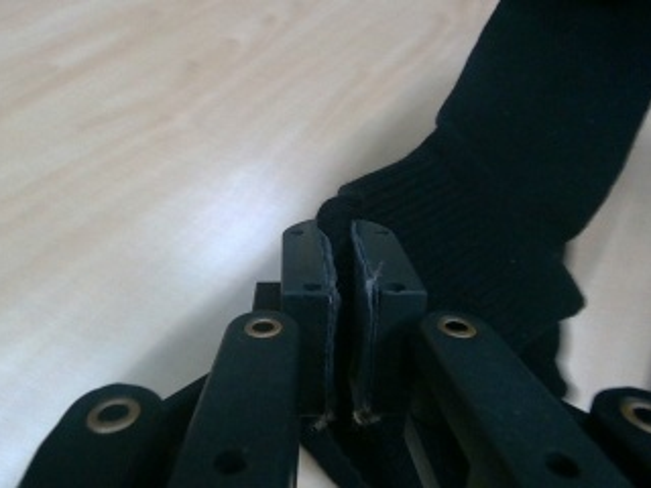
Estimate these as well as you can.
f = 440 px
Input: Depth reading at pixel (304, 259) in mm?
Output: Looks like 90 millimetres.
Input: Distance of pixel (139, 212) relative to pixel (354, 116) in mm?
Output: That's roughly 165 millimetres.
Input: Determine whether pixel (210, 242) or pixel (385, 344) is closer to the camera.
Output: Pixel (385, 344) is nearer.
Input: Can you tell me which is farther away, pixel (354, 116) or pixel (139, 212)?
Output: Pixel (354, 116).
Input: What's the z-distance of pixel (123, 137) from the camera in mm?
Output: I'd estimate 265 millimetres.
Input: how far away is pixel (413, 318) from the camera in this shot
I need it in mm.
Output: Close to 79 millimetres.
